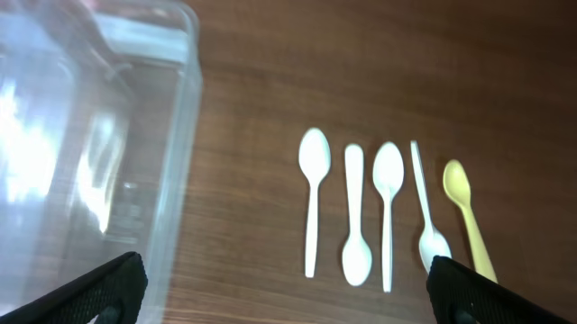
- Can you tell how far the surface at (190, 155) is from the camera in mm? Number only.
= 325
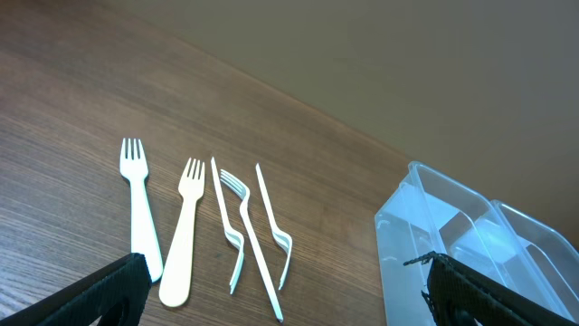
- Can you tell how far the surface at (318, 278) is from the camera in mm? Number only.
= 304
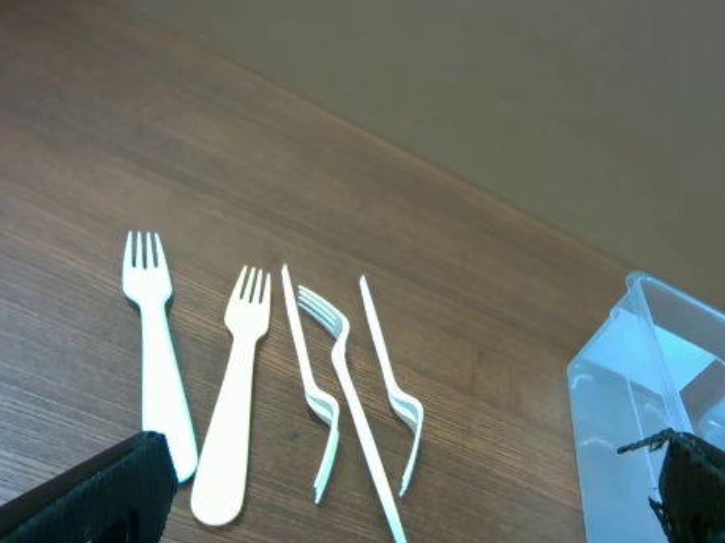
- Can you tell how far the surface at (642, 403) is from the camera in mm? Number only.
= 292
